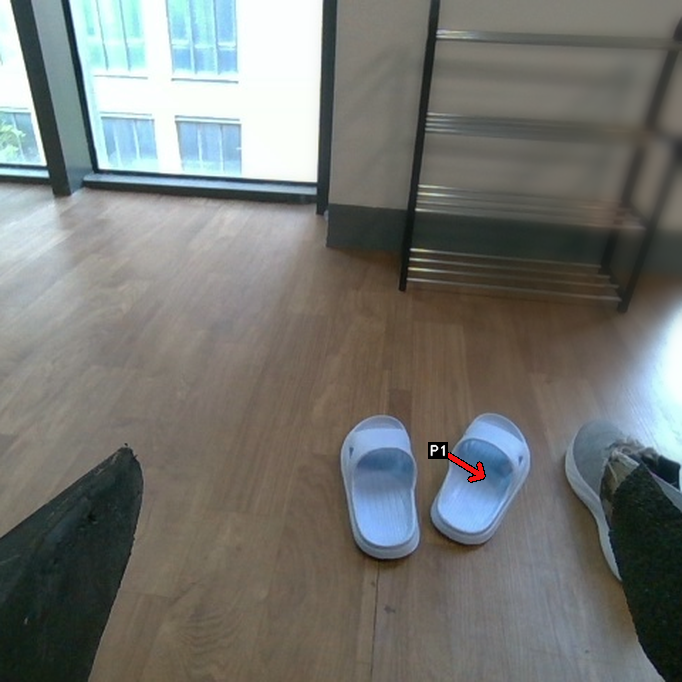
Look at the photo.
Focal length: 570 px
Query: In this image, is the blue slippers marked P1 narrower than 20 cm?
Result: Yes.
